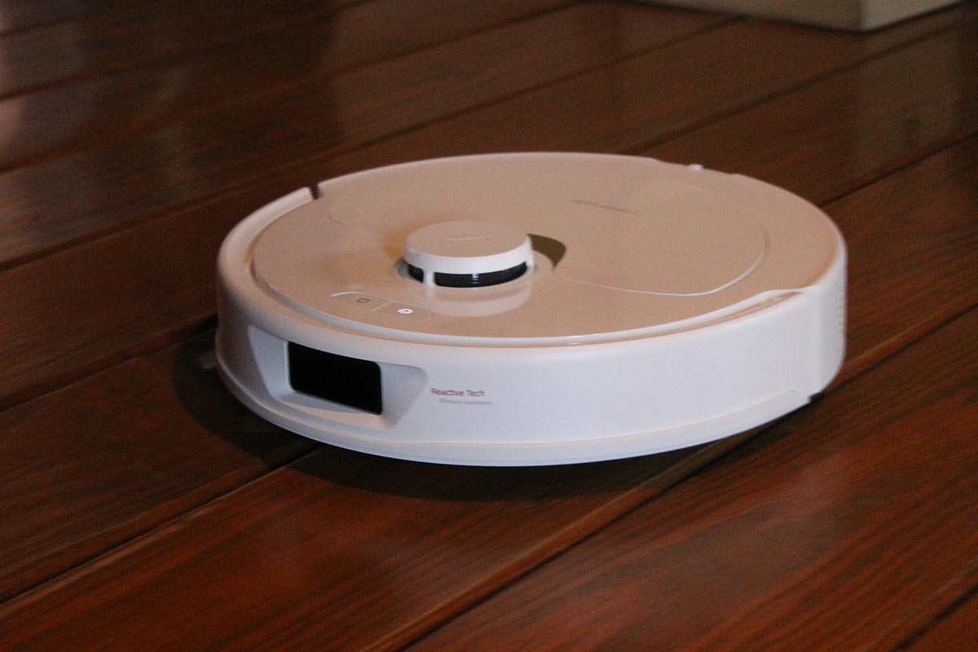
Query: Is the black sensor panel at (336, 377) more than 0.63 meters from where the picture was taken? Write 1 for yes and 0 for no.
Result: 1
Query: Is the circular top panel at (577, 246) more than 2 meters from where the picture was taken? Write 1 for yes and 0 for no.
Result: 0
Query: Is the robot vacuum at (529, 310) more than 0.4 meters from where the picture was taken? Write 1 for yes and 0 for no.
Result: 1
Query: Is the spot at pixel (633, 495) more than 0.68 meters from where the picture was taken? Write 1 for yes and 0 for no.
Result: 1
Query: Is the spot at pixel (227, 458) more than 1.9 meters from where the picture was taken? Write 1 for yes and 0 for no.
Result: 0
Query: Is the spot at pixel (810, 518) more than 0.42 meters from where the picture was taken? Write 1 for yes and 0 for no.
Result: 1
